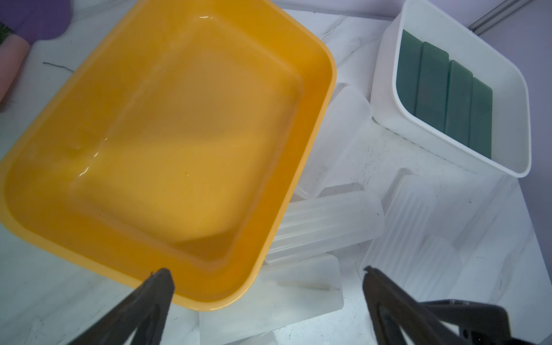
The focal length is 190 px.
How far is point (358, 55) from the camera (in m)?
0.40
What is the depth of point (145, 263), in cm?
20.5
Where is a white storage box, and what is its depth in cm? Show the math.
Location: (422, 19)
Endpoints: (429, 151), (487, 44)
Apparent size = √((487 − 429)² + (151 − 44)²) = 122 px
Physical size ≈ 25.8 cm
Distance from the camera = focal length × physical size ÷ apparent size = 190 × 25.8 ÷ 122 = 40.2 cm
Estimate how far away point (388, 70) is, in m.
0.33
